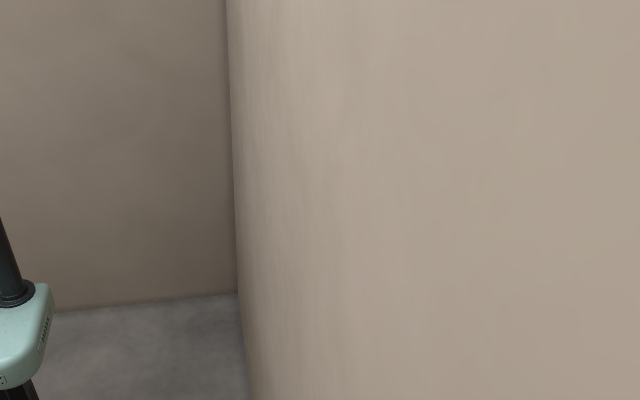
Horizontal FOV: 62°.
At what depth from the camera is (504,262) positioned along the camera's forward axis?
0.19 m

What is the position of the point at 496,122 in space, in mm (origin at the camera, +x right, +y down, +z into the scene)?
(63, -28, 189)

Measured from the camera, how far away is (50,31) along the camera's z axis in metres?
1.62

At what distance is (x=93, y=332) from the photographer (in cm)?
218.4

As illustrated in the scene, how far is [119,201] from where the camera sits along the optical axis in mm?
2011

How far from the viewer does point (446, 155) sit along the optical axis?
0.23m

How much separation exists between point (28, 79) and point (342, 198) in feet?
5.36

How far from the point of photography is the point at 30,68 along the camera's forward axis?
1.67 meters

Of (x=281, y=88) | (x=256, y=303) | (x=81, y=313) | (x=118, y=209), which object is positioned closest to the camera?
(x=281, y=88)

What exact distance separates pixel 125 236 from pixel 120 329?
41.0 cm

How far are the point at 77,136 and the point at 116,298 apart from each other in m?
0.79

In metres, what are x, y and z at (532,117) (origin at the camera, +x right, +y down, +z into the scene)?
(0.068, -0.026, 0.168)

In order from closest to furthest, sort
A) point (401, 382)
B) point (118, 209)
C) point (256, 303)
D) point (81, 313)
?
point (401, 382) → point (256, 303) → point (118, 209) → point (81, 313)

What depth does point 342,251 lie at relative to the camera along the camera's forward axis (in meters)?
0.42

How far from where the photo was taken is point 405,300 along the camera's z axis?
0.959 ft

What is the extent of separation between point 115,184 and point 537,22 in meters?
1.99

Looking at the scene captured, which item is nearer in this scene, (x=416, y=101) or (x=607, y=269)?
(x=607, y=269)

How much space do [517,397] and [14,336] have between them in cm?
121.4

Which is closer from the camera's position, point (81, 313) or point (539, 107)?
point (539, 107)

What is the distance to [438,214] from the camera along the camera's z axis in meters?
0.24

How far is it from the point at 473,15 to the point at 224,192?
1.94 meters

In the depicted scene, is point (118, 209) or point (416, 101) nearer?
point (416, 101)

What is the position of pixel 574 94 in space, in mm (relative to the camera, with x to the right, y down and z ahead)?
(71, -30, 148)
